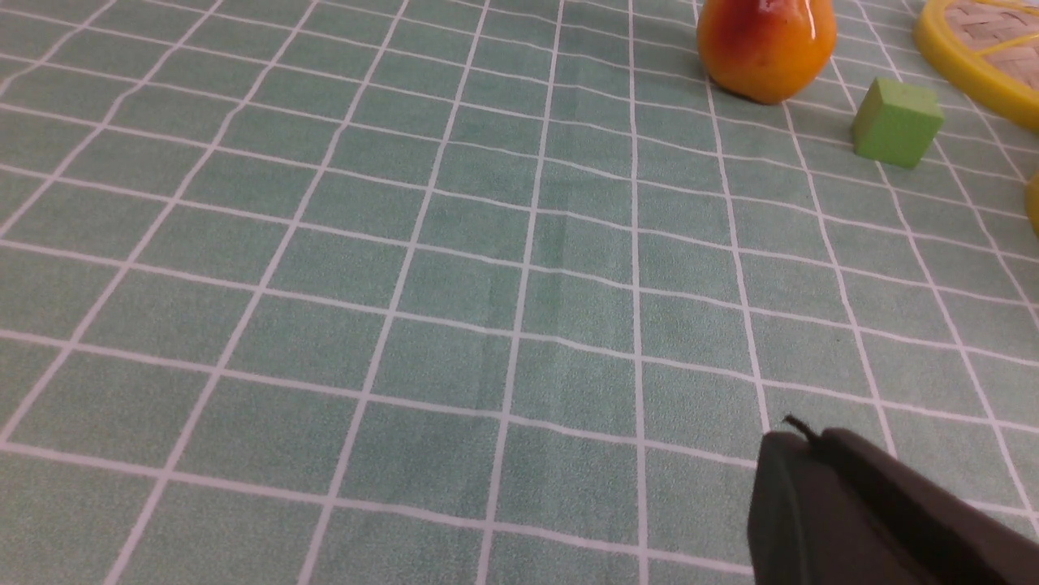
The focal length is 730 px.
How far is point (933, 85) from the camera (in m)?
0.501
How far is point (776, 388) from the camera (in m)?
0.277
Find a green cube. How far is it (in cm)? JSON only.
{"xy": [897, 122], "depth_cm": 39.6}
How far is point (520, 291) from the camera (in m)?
0.287
